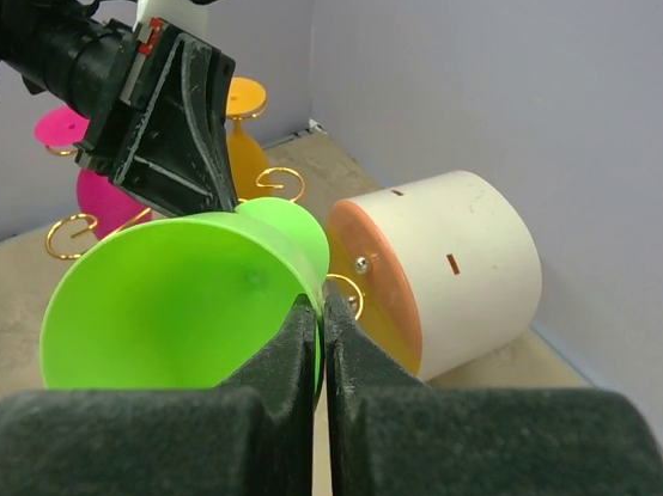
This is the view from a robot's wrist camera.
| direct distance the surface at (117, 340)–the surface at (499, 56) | 0.601 m |
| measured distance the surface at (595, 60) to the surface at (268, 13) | 0.561 m |
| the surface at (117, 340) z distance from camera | 0.156 m |
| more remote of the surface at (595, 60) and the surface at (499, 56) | the surface at (499, 56) |
